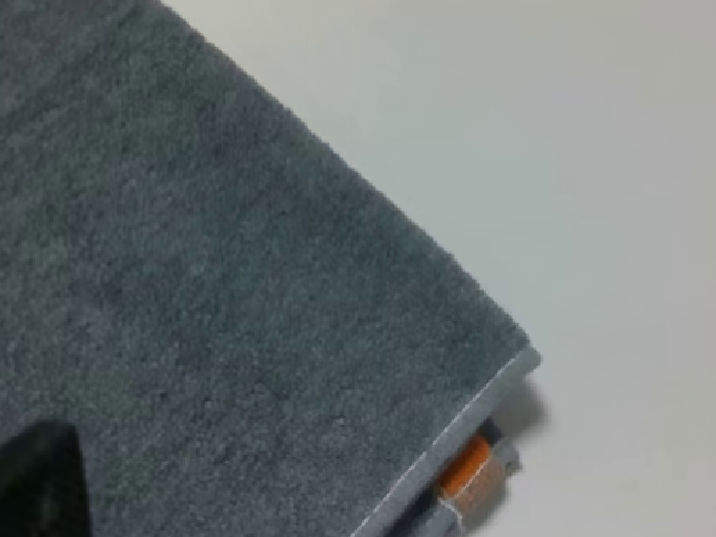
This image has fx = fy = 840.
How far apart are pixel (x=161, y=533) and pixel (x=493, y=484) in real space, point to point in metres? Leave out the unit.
0.084

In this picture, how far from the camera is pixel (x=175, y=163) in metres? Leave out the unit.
0.223

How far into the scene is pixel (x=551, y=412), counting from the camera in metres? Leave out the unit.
0.239

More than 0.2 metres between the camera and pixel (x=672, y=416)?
Yes

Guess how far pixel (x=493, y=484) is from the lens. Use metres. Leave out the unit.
0.221

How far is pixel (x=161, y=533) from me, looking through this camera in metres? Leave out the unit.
0.199

